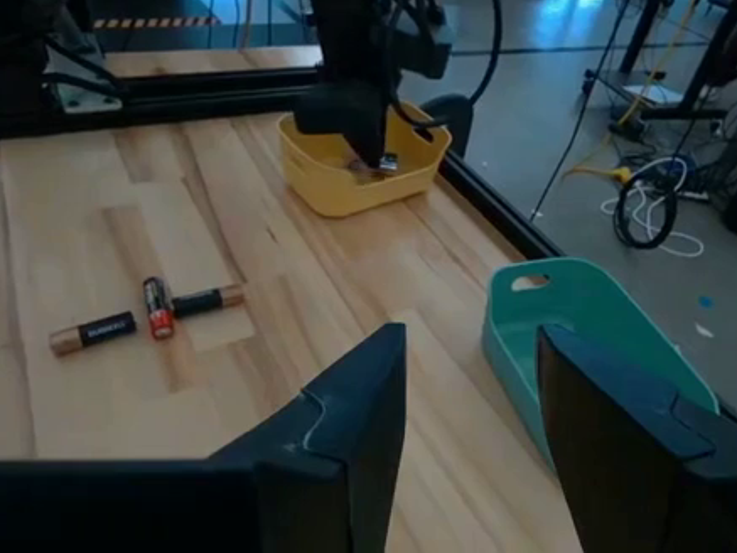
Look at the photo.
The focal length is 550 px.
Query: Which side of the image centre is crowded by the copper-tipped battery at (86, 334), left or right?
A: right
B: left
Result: B
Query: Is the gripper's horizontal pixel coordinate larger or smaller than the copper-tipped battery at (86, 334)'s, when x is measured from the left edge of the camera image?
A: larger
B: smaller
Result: A
